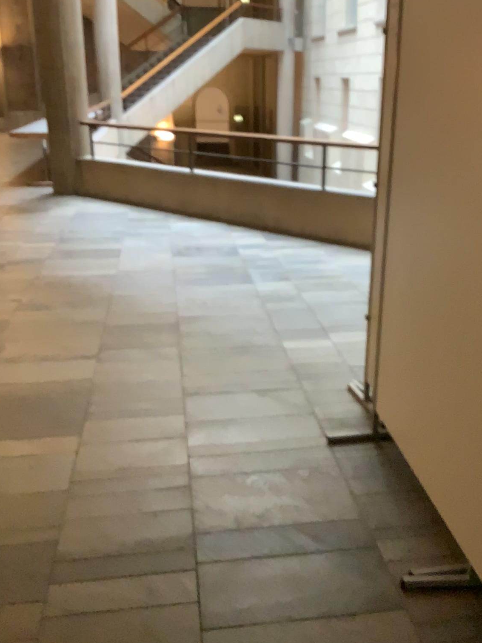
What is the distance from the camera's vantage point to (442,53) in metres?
2.02

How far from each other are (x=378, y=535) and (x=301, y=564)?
31cm

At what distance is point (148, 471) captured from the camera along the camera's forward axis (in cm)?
273

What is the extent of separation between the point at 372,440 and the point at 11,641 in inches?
63.0

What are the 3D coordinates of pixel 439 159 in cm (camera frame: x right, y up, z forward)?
(60, 50, 207)

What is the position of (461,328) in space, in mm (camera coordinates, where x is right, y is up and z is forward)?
(637, -20, 1961)

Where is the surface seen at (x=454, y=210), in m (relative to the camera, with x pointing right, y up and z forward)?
(0.62, 0.32, 1.97)

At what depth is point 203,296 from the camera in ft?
15.9

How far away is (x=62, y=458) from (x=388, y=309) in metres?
1.45

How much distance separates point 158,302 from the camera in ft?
15.5

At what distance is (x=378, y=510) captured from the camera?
2472mm

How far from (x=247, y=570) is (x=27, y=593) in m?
0.67

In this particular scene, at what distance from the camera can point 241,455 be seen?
9.32 feet

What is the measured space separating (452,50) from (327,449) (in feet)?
5.34

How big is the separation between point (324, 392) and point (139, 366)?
1.01 m

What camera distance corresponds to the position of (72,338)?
4105 millimetres

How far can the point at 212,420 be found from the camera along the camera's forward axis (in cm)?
313

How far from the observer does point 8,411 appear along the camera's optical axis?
3244 mm
